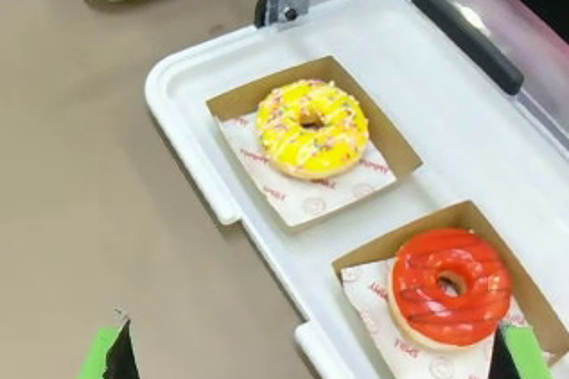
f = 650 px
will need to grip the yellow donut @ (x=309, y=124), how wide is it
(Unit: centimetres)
9.1 cm
